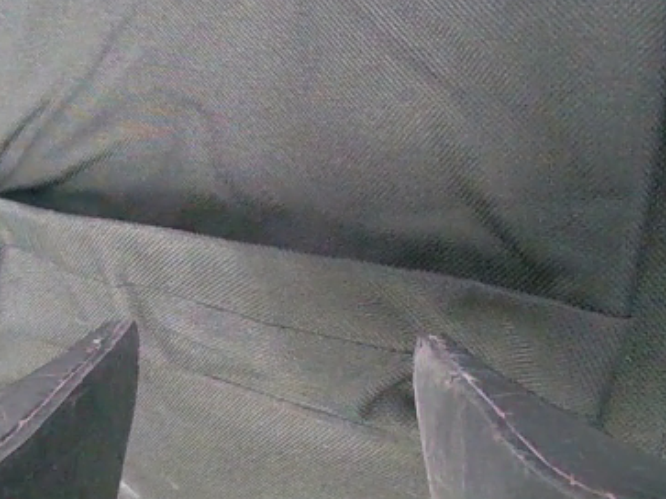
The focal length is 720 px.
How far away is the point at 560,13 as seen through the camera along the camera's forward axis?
15.2 cm

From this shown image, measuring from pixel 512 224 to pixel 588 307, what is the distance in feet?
0.081

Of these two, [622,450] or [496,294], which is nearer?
[622,450]

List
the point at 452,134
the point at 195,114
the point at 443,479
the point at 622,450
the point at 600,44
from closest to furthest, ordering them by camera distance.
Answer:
1. the point at 622,450
2. the point at 443,479
3. the point at 600,44
4. the point at 452,134
5. the point at 195,114

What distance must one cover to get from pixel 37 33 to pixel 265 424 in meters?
0.148

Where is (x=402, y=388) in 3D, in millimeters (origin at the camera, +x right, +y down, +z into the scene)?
(17, 34, 177)

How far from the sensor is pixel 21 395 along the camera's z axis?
96mm

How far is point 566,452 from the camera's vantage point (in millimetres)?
83

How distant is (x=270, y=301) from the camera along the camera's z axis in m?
0.183

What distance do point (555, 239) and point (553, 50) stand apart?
1.60 inches

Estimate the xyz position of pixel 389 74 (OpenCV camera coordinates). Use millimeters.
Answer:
(14, -43, 180)

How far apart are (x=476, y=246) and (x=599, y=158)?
35mm

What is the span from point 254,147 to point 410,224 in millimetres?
52

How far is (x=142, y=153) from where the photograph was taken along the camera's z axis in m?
0.225

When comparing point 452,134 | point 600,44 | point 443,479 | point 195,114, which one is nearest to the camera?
point 443,479

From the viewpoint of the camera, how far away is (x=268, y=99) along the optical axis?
0.651 ft

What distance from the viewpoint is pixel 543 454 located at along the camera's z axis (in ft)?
0.269

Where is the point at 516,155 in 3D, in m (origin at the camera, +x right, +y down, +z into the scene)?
(0.041, -0.021, 0.165)

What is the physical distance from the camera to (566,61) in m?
0.153

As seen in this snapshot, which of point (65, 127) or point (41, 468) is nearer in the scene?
point (41, 468)

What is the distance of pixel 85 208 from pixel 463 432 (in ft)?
0.560

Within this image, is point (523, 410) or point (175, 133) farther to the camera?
point (175, 133)

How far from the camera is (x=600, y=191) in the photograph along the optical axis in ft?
0.506
